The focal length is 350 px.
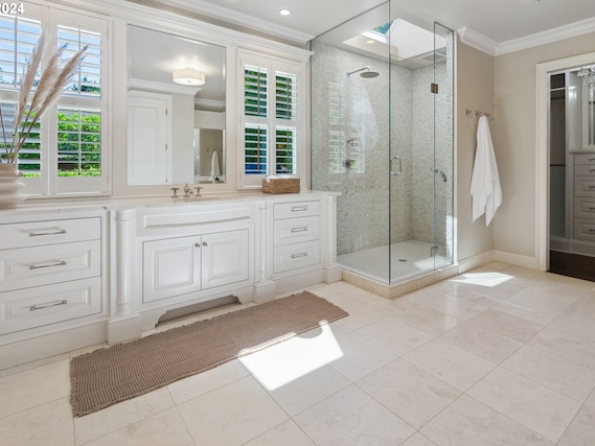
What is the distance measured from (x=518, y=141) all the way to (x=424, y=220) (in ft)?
4.69

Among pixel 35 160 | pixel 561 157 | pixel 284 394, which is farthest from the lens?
pixel 561 157

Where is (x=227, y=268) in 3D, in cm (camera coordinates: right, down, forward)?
(-56, 37, 283)

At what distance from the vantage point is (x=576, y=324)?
245cm

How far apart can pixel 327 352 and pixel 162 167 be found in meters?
1.94

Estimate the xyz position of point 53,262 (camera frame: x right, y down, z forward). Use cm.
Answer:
(-145, 24, 212)

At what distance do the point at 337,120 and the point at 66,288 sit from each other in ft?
9.17

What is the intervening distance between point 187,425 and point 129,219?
1.35 metres

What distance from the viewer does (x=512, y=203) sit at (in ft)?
13.2

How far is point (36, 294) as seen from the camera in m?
2.08

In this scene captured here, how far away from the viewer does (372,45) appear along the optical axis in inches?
130

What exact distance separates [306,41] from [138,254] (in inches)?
108

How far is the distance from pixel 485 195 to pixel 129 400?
3744 millimetres

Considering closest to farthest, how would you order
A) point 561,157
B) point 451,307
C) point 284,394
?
1. point 284,394
2. point 451,307
3. point 561,157

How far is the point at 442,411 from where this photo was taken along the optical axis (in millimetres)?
1577

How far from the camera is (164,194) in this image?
2888 mm

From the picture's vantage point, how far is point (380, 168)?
356 cm

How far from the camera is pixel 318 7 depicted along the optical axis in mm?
3014

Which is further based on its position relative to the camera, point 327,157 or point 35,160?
point 327,157

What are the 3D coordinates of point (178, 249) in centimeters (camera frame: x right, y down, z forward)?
(-87, 19, 257)

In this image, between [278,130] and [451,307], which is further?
[278,130]

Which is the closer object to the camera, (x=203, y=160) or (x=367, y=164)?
(x=203, y=160)

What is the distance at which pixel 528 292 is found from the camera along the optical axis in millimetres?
3113
